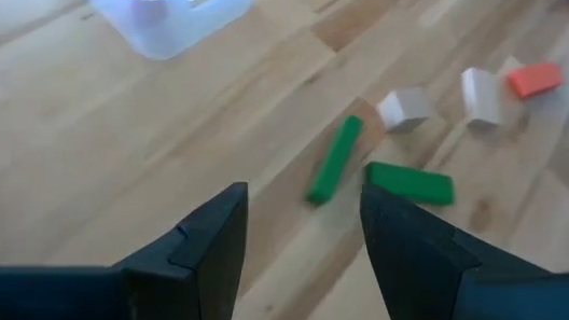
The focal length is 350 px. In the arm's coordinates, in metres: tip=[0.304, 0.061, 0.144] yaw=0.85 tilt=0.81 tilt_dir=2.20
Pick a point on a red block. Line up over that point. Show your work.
Red block: at (535, 79)
Spot straight below the gripper: (245, 259)
Offset right in the image: about 0.308 m
Offset up in the image: about 0.191 m
Image right, in the arm's axes = (cos(yaw), sin(yaw)) = (cos(0.85), sin(0.85)) = (0.660, 0.751)
Image up, in the arm's axes = (-sin(yaw), cos(yaw)) = (-0.751, 0.660)
Move = offset right * image right + offset up * image up = 0.308 * (0.660, 0.751) + 0.191 * (-0.751, 0.660) = (0.060, 0.357) m
Target = tip + move = (0.304, 0.061) + (0.060, 0.357) = (0.364, 0.418) m
Length of the move = sqrt(0.060^2 + 0.357^2) = 0.362 m
Lined up before moving (within 0.02 m)? 0.362 >= 0.02, so no
